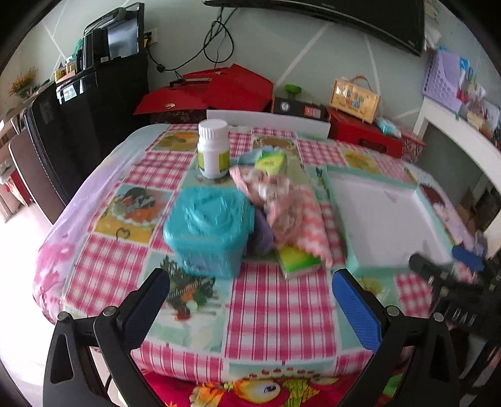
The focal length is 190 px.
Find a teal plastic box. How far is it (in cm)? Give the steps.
Pixel: (209, 231)
Endpoints: (164, 222), (249, 237)
Size in pixels = √((249 − 164)² + (237 − 222)²) = 86 px
Real size ≈ 8.1 cm
Depth = focal length × real size ÷ size in pixels = 190 × 8.1 ÷ 86 = 17.9 cm
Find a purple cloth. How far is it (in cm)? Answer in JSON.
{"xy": [261, 233], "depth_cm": 20.4}
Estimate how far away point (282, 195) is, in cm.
19.9
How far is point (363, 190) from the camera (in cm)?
35.7
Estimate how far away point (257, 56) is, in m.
0.62
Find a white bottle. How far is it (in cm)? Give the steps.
Pixel: (214, 148)
Endpoints: (197, 149), (230, 148)
Size in pixels = √((230 − 197)² + (149 − 148)²) = 33 px
Real size ≈ 5.7 cm
Depth = focal length × real size ÷ size in pixels = 190 × 5.7 ÷ 33 = 32.8 cm
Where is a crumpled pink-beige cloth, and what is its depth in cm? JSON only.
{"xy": [276, 200], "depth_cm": 19.6}
